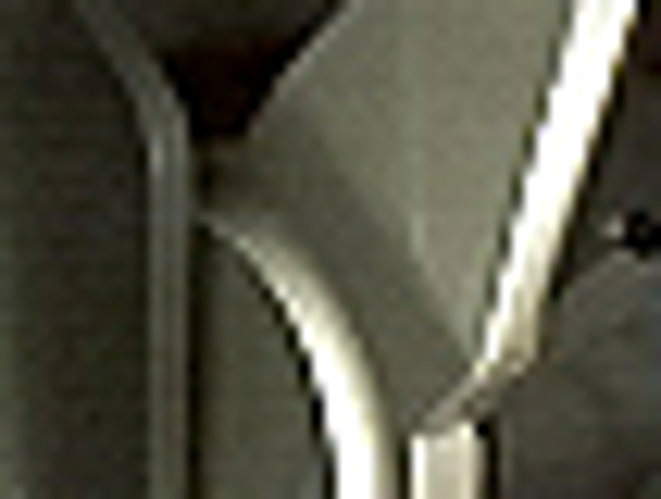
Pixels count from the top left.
The camera is separated from pixel (392,230) by 22.2 centimeters.
Relative to the camera, pixel (405,305) sits at a depth of 22.1 centimeters.
Pixel (6,106) and pixel (155,43) are 7.4 centimeters apart.
Pixel (554,218) appears at a camera distance of 20.5 centimeters.
In this image, the depth of pixel (56,405) is roughly 25.3 centimeters.
Pixel (467,368) has a depth from the camera of 21.5 centimeters.
In camera coordinates, pixel (6,106) has a depth of 24.0 centimeters.
The distance from the camera to pixel (155,43) is 30.6 centimeters.
